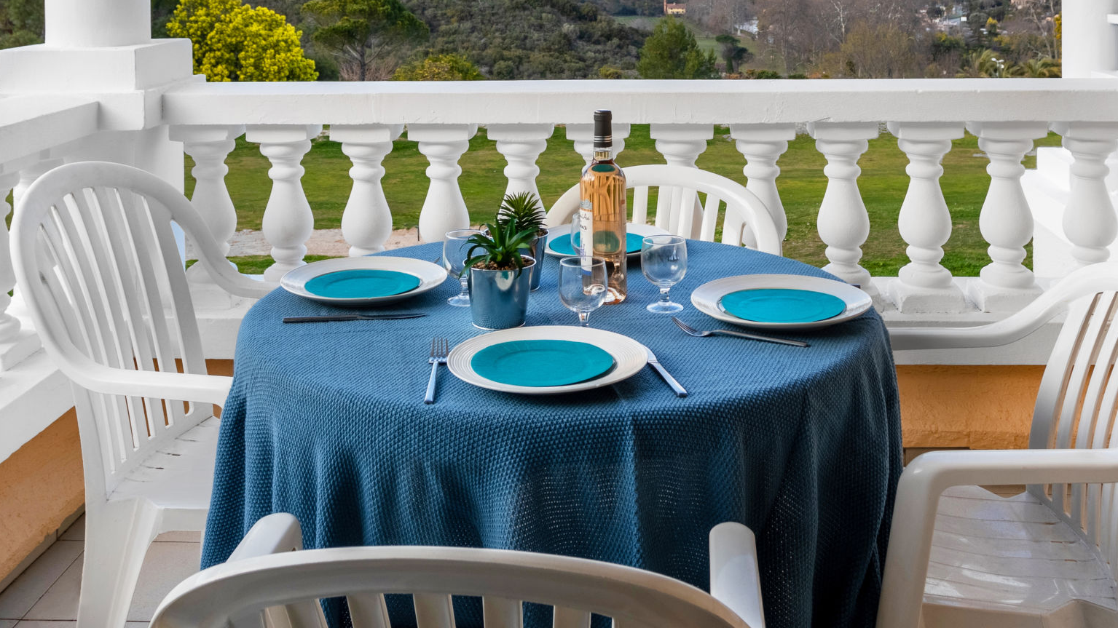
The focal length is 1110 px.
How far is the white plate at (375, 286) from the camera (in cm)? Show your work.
Edges: (286, 290), (446, 270)
Physical span ≈ 24.2 cm
Span in the image = √((446 - 286)² + (290 - 270)²) = 161 px
Distance = focal length · physical span / span in the image = 1110 · 24.2 / 161 = 166.8 cm
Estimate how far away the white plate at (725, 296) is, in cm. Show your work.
Edges: (690, 301), (871, 301)
Physical span ≈ 25.1 cm
Span in the image = 871 - 690 = 181 px
Distance = focal length · physical span / span in the image = 1110 · 25.1 / 181 = 153.9 cm
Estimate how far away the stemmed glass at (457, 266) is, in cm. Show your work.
Edges: (462, 229), (452, 305)
Physical span ≈ 10.6 cm
Span in the image = √((462 - 452)² + (305 - 229)²) = 77 px
Distance = focal length · physical span / span in the image = 1110 · 10.6 / 77 = 152.8 cm
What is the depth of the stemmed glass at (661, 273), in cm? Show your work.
Edges: (664, 234), (664, 314)
Physical span ≈ 10.5 cm
Span in the image = 314 - 234 = 80 px
Distance = focal length · physical span / span in the image = 1110 · 10.5 / 80 = 145.7 cm
